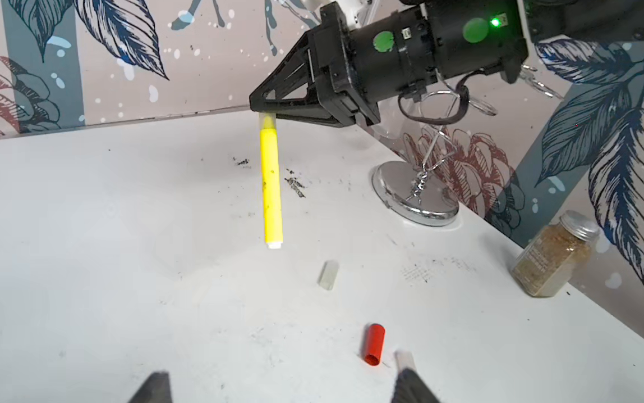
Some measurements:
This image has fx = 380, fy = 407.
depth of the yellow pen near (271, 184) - 33.1 cm
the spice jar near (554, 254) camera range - 54.6 cm
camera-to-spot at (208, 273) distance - 41.1 cm
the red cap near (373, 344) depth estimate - 40.5 cm
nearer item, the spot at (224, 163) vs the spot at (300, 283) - the spot at (300, 283)
